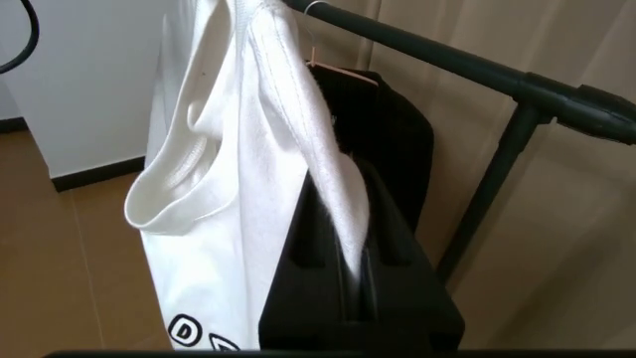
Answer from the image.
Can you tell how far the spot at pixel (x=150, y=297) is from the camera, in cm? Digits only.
129.8
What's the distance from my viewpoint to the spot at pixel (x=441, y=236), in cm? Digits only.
77.3
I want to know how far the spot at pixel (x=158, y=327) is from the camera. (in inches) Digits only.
48.1
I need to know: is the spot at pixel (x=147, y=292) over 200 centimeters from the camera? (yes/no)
No
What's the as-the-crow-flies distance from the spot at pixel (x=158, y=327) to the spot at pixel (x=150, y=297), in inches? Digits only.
5.3
